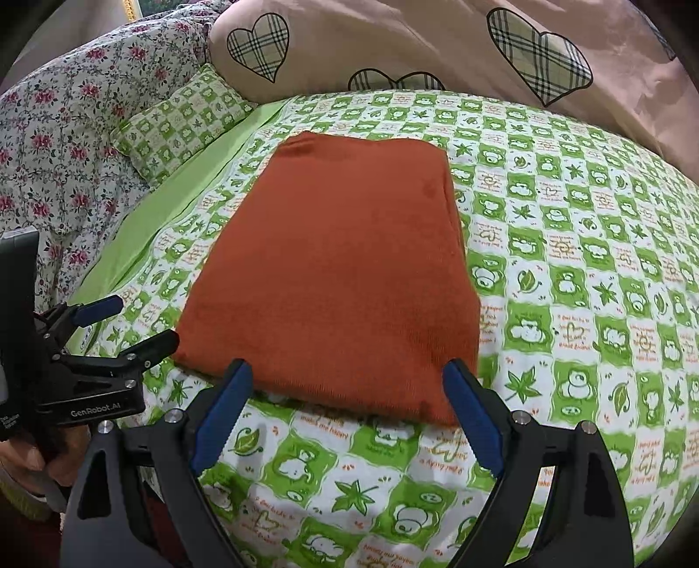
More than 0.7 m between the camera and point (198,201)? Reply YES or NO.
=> NO
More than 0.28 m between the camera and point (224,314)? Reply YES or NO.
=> NO
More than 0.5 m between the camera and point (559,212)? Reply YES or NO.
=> NO
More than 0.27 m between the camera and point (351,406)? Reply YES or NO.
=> NO
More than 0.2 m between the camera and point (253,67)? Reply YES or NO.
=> YES
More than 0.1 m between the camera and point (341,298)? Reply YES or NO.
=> YES
